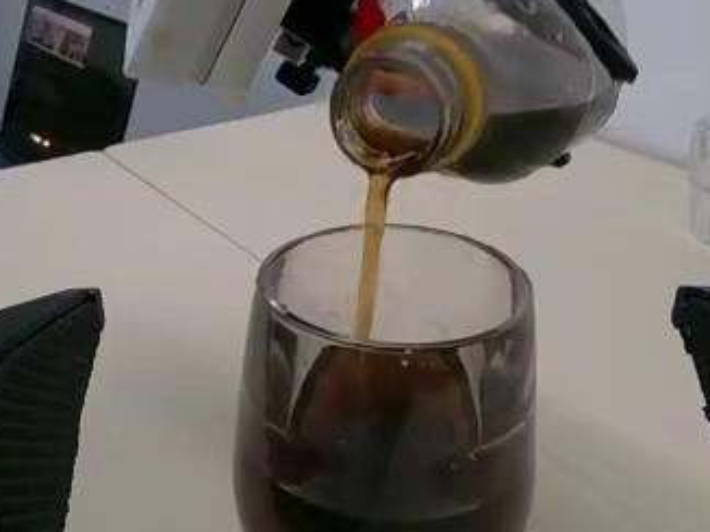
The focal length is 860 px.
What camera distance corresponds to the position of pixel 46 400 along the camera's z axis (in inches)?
3.21

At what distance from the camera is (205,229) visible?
0.581 m

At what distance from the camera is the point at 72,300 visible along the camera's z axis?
92 millimetres

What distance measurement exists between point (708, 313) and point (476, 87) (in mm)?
77

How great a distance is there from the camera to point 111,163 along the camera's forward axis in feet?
2.273

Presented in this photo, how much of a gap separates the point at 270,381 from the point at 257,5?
3.08 inches

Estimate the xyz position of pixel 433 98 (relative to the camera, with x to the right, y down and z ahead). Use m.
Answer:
(0.015, -0.031, 0.160)

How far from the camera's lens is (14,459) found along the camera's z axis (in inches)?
2.88

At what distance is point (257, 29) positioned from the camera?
0.589 ft

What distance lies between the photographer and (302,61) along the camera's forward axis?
8.53 inches

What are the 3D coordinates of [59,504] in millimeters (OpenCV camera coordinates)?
(-30, 24, 85)

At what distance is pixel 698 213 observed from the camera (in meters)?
0.589
